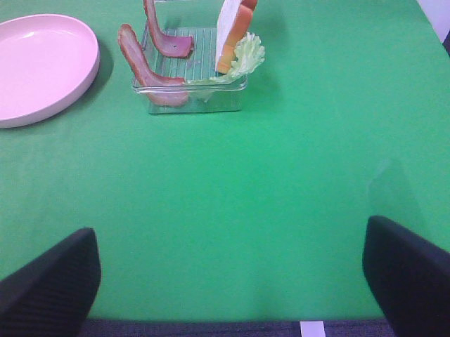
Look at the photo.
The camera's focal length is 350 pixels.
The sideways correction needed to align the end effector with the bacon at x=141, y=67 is 92 millimetres left.
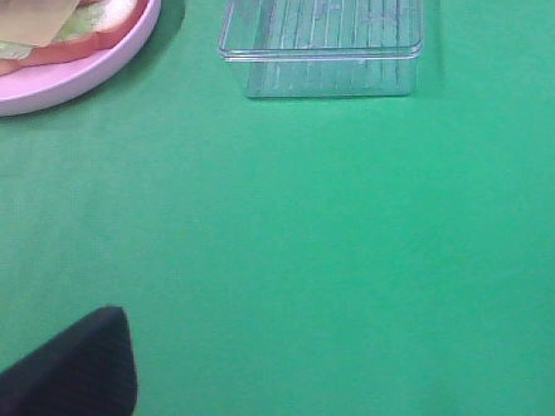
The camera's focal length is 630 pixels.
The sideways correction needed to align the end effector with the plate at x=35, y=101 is 213 millimetres left.
